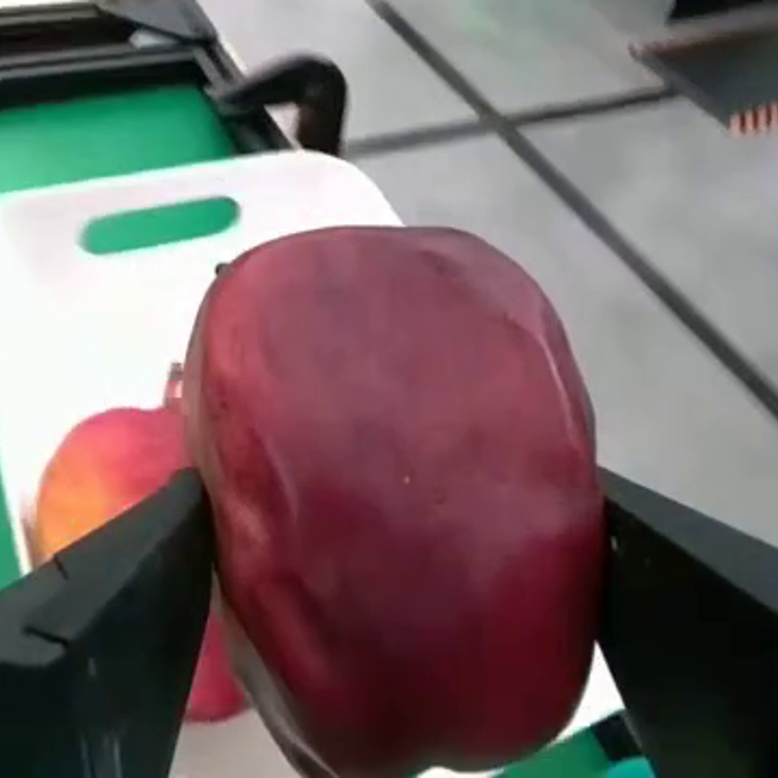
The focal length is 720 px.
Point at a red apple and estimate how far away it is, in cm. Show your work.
Position in the image: (390, 498)
Edge pixels: (214, 526), (597, 471)
Apparent span = sqrt((597 - 214)^2 + (526 - 471)^2) = 387 px
Real span ≈ 4.8 cm
Depth = focal length * real span / apparent span = 720 * 4.8 / 387 = 8.9 cm
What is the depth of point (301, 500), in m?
0.083
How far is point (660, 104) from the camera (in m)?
2.203
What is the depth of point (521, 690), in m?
0.083
